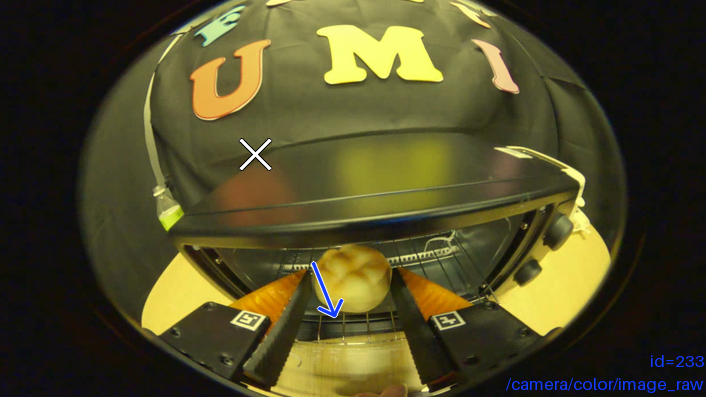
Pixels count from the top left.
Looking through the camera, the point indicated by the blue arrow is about 16.1 cm away.
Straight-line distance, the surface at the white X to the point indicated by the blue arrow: 47.3 cm.
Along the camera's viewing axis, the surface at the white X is 44.4 cm out.
